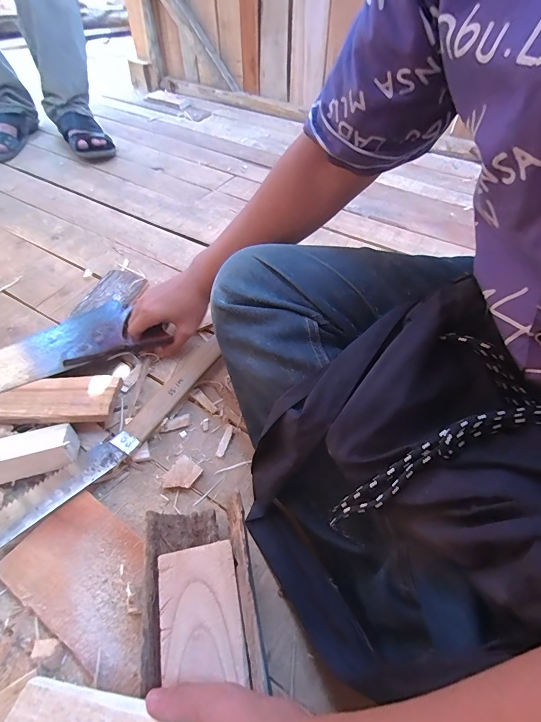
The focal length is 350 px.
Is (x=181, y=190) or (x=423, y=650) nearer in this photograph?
(x=423, y=650)

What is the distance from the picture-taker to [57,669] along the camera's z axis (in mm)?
299

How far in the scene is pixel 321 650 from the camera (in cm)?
30.6

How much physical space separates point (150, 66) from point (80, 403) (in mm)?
1458

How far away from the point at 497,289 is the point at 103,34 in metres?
2.781

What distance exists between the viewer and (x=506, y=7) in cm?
17.4

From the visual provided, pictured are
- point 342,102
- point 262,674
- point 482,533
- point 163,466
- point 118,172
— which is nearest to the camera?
point 482,533

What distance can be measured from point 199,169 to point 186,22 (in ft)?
2.342

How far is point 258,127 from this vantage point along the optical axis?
1117mm

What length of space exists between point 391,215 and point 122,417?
695mm

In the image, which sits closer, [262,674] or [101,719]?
[101,719]

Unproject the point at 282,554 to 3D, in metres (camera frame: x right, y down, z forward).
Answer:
(0.013, 0.194, 0.358)

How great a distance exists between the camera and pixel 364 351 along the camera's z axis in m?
0.307

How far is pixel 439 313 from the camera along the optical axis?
0.293 m

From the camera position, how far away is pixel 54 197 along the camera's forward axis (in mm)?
793

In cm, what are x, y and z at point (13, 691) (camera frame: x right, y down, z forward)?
(-20.0, 25.7, 27.8)

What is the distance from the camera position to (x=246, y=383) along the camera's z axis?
366mm

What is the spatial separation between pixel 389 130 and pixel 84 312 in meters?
0.474

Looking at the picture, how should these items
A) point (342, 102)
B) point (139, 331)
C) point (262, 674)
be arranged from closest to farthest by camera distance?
point (262, 674) < point (342, 102) < point (139, 331)

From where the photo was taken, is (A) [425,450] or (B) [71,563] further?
(B) [71,563]

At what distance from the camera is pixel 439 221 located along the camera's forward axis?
2.576ft

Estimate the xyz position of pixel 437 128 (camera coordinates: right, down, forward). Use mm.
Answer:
(147, -204, 310)

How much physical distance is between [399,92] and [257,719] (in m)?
0.433
